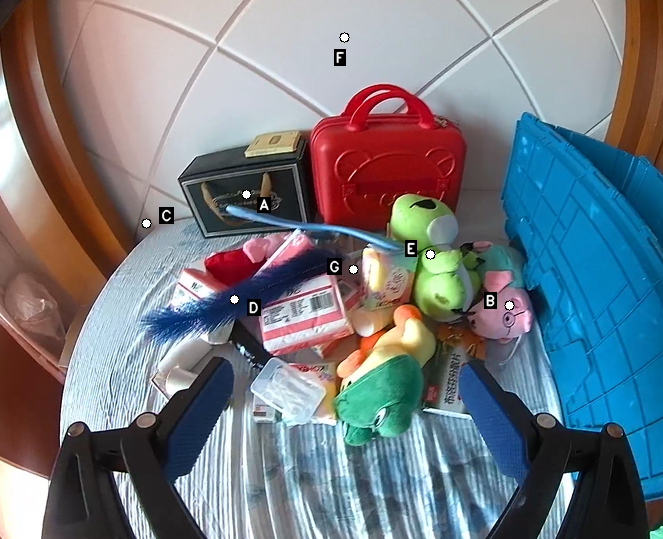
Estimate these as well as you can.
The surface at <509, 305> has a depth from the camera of 36 cm.
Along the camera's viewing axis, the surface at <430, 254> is 37 cm out.
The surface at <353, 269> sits 40 cm from the camera.
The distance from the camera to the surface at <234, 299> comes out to 36 cm.
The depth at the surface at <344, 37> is 42 cm.
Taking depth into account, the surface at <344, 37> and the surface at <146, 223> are 73 cm apart.
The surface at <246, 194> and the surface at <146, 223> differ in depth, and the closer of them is the surface at <246, 194>.
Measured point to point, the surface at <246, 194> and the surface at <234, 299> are 26 cm apart.
